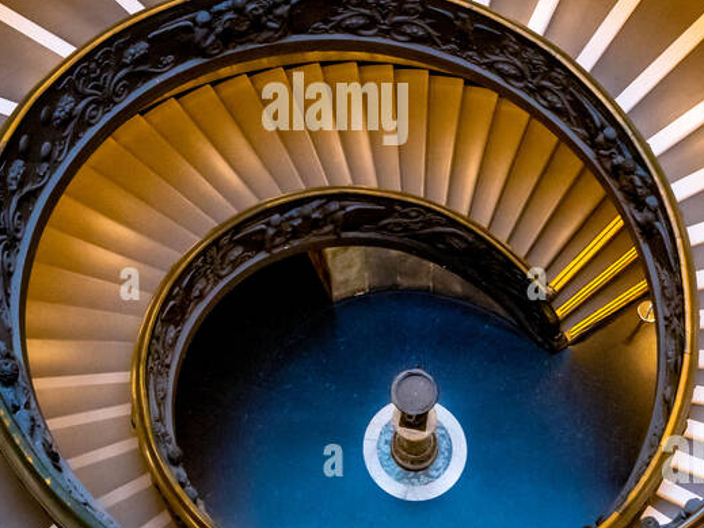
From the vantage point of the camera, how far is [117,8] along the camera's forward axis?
28.0ft

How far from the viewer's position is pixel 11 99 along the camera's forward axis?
7.99 m

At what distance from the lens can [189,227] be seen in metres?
9.99

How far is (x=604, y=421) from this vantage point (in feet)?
36.5

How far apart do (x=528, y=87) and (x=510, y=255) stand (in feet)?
6.90

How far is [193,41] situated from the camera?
28.8ft

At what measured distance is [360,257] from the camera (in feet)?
41.3

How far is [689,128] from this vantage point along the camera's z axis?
8304 mm

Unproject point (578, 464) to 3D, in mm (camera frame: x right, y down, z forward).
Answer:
(2167, 1906, 10993)

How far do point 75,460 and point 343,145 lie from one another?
3.86 meters

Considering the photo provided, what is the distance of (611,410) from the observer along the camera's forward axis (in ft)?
36.6

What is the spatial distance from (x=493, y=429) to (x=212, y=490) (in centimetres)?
282

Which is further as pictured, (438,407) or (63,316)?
(438,407)

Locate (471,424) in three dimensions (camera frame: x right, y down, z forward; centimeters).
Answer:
(119, 159, 1145)

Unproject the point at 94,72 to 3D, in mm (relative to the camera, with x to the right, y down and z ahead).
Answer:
(-1900, -1411, 8173)

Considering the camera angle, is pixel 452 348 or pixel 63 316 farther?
pixel 452 348

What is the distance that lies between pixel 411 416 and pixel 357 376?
5.30ft

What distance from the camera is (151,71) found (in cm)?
870

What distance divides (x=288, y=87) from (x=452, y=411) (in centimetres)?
374

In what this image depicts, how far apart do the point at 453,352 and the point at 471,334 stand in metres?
0.27
